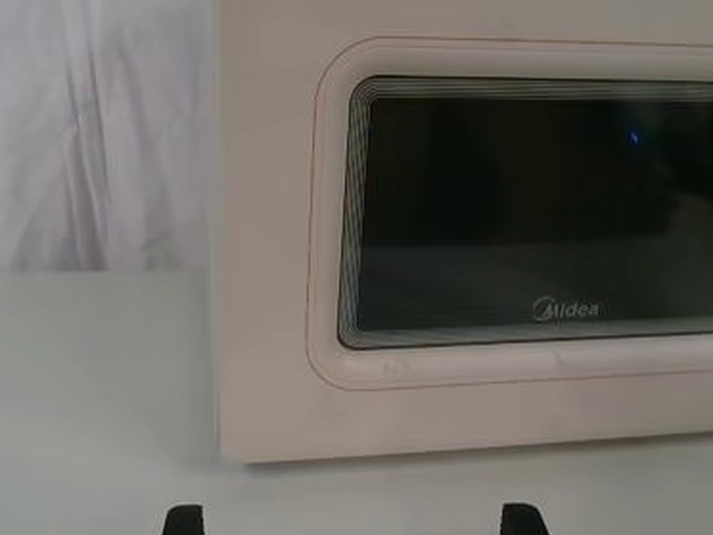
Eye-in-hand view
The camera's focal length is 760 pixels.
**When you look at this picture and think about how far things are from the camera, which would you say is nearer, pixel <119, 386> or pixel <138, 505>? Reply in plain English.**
When pixel <119, 386> and pixel <138, 505> are compared by distance to the camera, the closer is pixel <138, 505>.

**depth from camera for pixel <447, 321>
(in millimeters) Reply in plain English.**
The scene depth at pixel <447, 321> is 361 mm.

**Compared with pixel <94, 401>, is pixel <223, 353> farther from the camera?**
Nope

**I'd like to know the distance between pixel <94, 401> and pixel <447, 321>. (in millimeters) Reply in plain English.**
Straight-line distance, pixel <94, 401> to pixel <447, 321>: 218 mm.

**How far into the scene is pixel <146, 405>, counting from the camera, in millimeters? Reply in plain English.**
The distance between the lens and pixel <146, 405> is 439 mm.

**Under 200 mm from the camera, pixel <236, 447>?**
Nope

